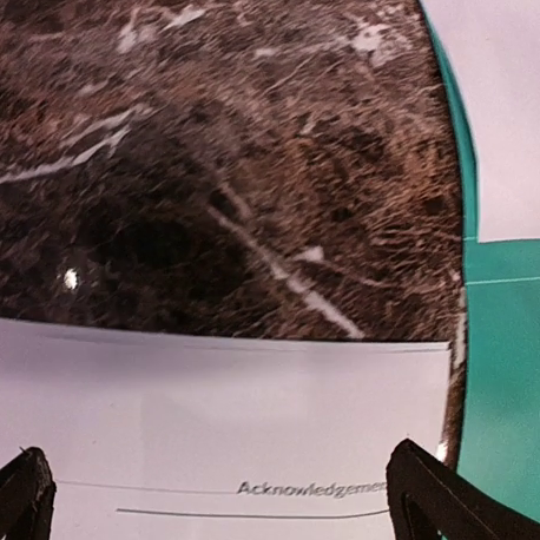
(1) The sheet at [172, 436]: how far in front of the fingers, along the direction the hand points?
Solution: Still 4.9 centimeters.
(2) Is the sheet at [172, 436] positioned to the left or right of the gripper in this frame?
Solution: Left, judging by the image.
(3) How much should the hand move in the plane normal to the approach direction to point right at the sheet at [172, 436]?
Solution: Shift 1.9 centimeters to the left and 4.3 centimeters down.
